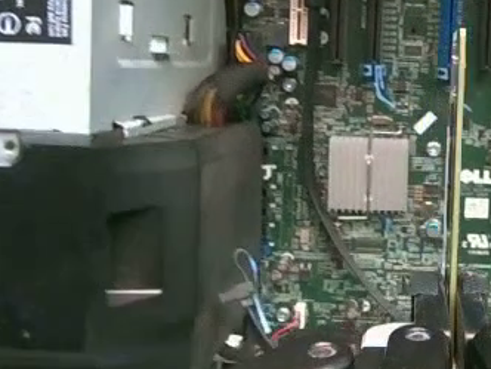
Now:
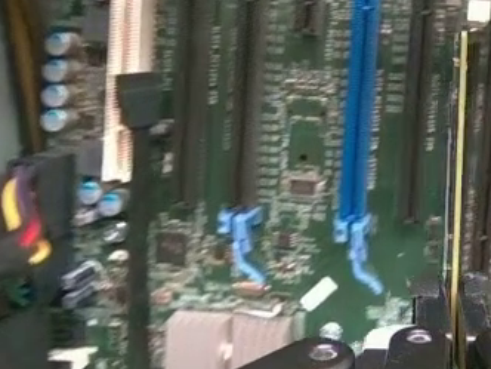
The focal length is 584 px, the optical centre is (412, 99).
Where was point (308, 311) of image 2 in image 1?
[419, 134]
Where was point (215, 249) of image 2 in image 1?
[355, 95]
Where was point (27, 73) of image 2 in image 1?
out of view
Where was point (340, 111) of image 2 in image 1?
out of view
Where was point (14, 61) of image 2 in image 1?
out of view
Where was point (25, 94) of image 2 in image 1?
out of view
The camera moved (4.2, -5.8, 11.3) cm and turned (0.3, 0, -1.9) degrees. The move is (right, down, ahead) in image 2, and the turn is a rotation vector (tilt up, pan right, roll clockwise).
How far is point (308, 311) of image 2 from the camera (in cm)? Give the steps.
Match in image 1: (419, 134)
Lens distortion: small
With the camera's turn undone = (419, 134) rotated by (-0.3, 0, 1.9) degrees = (418, 137)
Shift in y = 137 - 311 = -174 px
Pixels from centre = 137 - 99 = 38 px
Depth = (focal length * move down - pixels from centre * move ahead) / shift = (584 * (-5.8) - 38 * 11.3) / (-174) = (-3387.2 - 429.4) / (-174) = -3816.6 / (-174) = 21.9 cm
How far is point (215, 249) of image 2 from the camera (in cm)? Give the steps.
Match in image 1: (355, 95)
Lens distortion: small
With the camera's turn undone = (355, 95) rotated by (-0.3, 0, 1.9) degrees = (355, 96)
Shift in y = 96 - 249 = -153 px
Pixels from centre = 96 - 99 = -3 px
Depth = (focal length * move down - pixels from centre * move ahead) / shift = (584 * (-5.8) - (-3) * 11.3) / (-153) = (-3387.2 - (-33.9)) / (-153) = -3353.3 / (-153) = 21.9 cm
